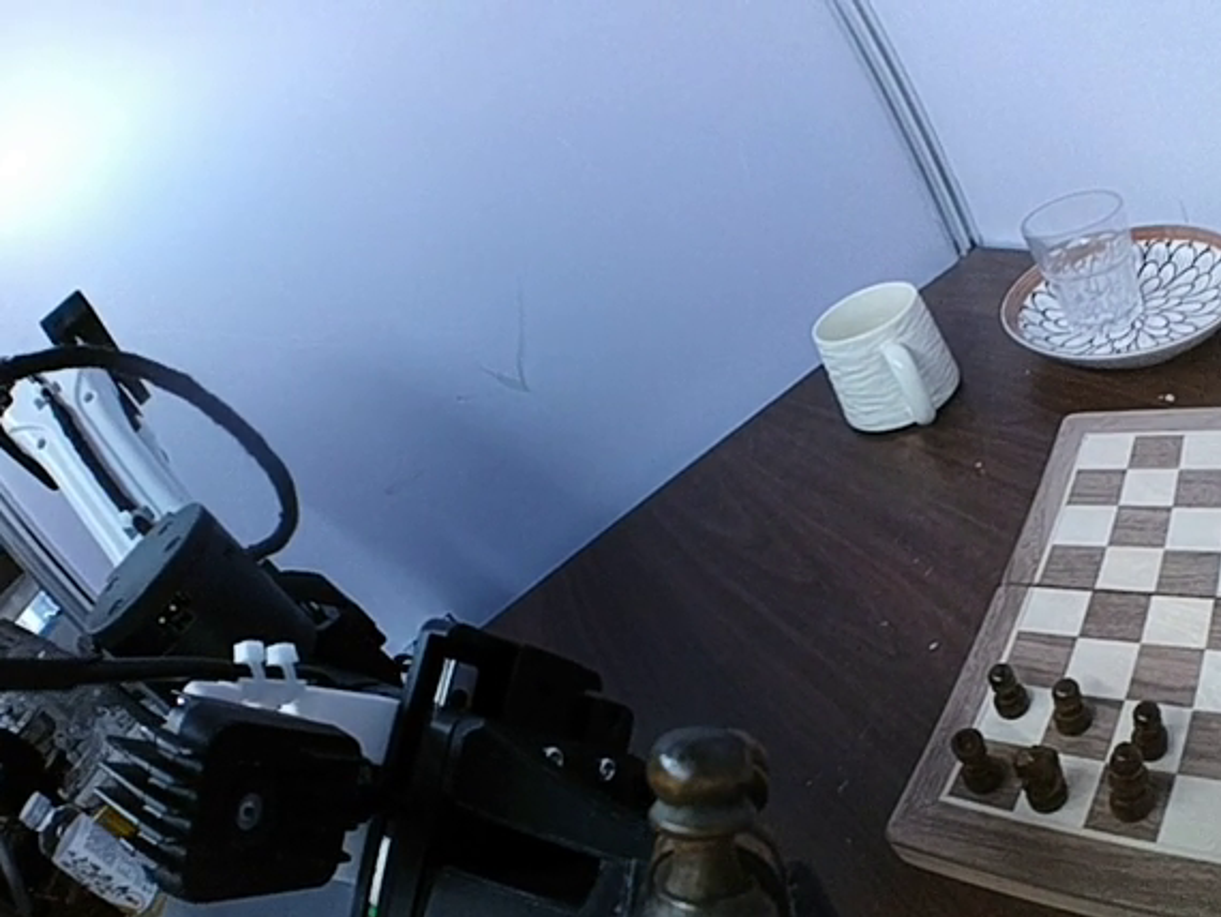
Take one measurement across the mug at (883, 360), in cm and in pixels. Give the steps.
Real size: about 9.2 cm
Endpoints: (832, 383), (941, 336)
Size in the image = sqrt((941 - 832)^2 + (383 - 336)^2) = 119 px
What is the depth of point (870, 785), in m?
0.329
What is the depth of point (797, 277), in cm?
74.2
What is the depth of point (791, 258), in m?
0.733
